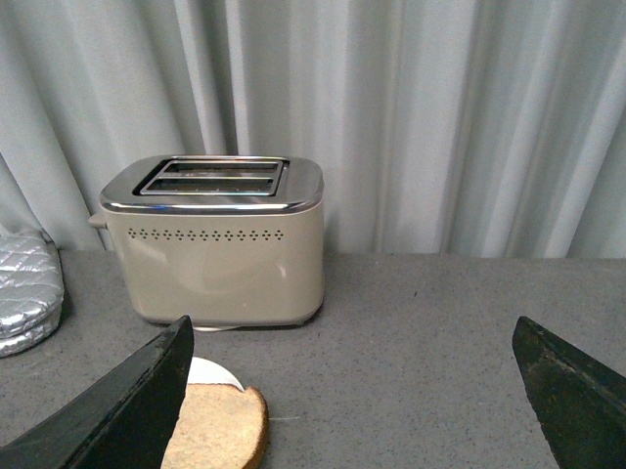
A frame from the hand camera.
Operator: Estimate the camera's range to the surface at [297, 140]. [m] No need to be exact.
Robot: 0.61m
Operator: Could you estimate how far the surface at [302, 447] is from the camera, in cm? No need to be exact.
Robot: 36cm
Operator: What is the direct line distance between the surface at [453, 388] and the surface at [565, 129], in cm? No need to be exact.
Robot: 42cm
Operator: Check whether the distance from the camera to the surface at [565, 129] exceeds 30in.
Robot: no
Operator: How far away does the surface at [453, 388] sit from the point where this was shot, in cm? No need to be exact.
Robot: 42cm
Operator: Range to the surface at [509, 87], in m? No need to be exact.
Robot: 0.54m
